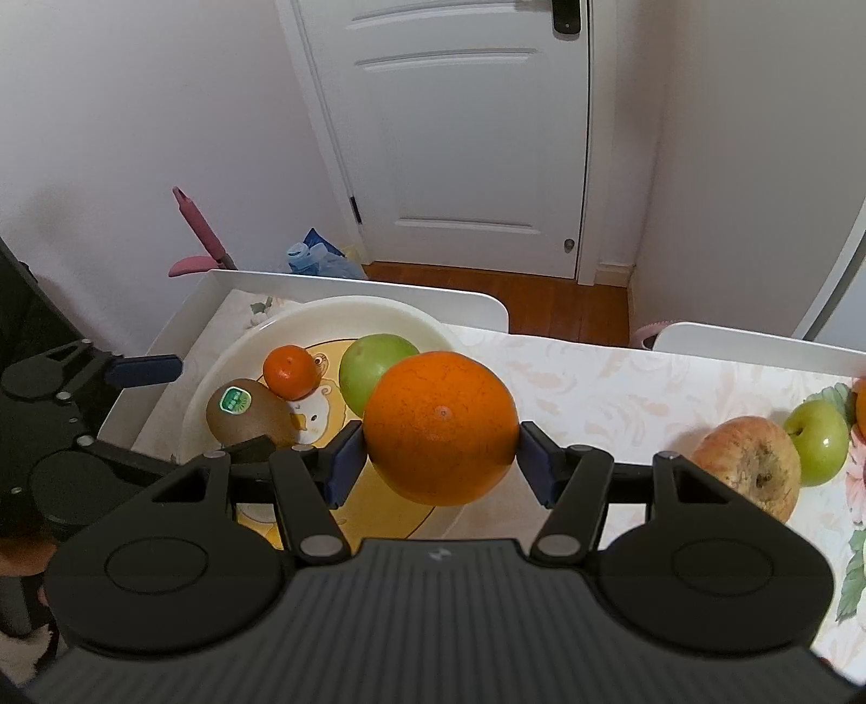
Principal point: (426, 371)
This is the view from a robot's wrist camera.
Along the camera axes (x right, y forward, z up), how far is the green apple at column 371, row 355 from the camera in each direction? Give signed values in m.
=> -0.037, 0.220, -0.013
